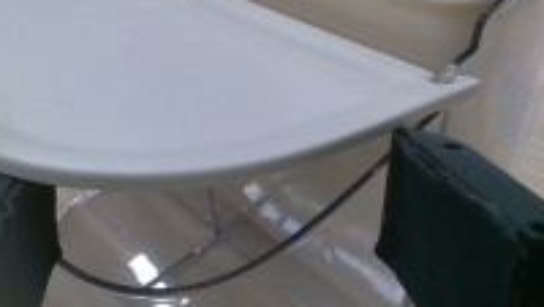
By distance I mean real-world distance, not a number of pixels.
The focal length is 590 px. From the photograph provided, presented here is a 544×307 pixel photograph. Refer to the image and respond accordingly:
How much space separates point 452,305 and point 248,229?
0.564ft

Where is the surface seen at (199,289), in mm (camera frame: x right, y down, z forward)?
(-29, 54, 235)

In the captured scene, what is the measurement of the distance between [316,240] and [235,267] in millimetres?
35

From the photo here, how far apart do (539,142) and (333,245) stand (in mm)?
110

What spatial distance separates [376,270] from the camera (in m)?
0.239

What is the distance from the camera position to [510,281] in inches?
3.03

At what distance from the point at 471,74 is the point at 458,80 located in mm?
13

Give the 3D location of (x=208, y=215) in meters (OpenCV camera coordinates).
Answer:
(-0.029, 0.028, 0.262)

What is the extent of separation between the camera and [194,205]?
26.7cm

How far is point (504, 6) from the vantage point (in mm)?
118

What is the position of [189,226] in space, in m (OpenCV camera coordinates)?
(-0.037, 0.032, 0.259)

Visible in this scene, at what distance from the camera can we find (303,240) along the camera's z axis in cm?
25.0

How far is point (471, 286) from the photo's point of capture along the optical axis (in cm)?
8.4

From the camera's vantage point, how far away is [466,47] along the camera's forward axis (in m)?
0.123

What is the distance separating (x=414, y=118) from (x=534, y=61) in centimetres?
7.3

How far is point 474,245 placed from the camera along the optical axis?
83mm

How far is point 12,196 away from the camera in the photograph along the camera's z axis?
7.4cm
